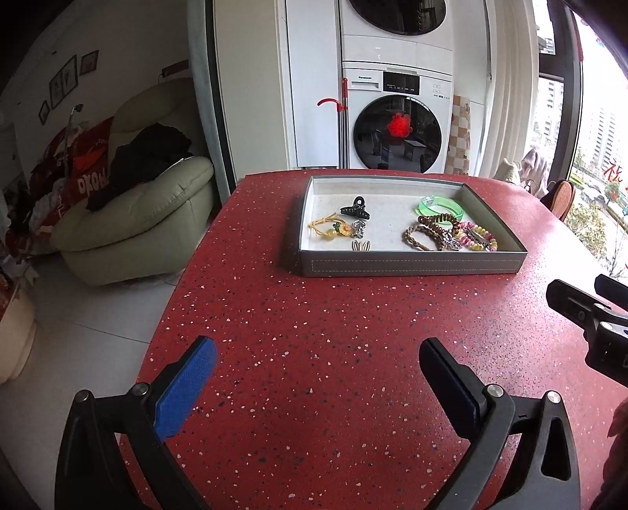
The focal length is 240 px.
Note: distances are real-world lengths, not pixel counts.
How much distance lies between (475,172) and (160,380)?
5.540 feet

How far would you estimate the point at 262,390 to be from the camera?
0.569 ft

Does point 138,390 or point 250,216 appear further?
point 250,216

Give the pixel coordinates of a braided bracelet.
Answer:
(419, 237)

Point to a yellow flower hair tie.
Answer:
(331, 229)

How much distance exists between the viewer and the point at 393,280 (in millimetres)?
254

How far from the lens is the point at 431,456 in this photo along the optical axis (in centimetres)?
12.0

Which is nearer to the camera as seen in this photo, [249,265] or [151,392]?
[151,392]

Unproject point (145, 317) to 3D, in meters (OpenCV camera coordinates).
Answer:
(-0.798, 0.227, 0.907)

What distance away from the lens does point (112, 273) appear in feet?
2.904

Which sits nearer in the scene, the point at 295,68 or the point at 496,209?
the point at 496,209

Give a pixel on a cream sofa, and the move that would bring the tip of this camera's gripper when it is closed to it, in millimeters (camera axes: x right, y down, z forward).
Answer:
(133,220), offset (-718, -224, 609)

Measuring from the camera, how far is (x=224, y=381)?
17.9 cm

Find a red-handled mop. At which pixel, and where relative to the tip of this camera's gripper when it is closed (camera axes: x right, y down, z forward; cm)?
(342, 129), offset (11.6, -65.9, 82.4)

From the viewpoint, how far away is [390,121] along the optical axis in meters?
1.055

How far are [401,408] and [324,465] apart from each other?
7.2cm

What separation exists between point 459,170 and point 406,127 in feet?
1.499

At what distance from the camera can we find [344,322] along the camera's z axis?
219 millimetres

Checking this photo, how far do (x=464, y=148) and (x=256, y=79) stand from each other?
3.939 feet

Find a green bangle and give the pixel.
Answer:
(443, 203)

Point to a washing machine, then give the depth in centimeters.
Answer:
(395, 121), 105.4 centimeters

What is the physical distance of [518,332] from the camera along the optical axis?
184 mm

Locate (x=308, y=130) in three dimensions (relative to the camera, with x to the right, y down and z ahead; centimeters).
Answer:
(-4.4, -74.3, 115.8)
